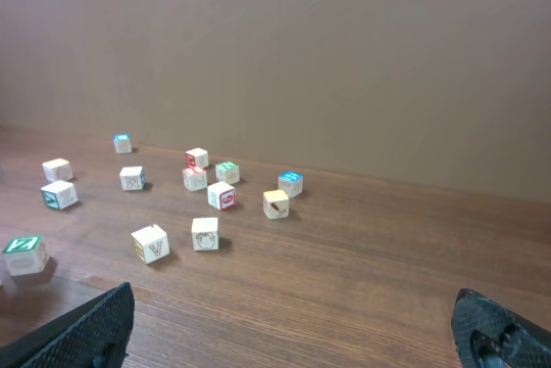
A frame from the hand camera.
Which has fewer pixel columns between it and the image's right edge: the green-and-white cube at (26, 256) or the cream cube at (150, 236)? the cream cube
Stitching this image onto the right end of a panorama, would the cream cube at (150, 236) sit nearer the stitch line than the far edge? yes
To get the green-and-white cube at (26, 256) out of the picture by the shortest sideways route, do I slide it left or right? left
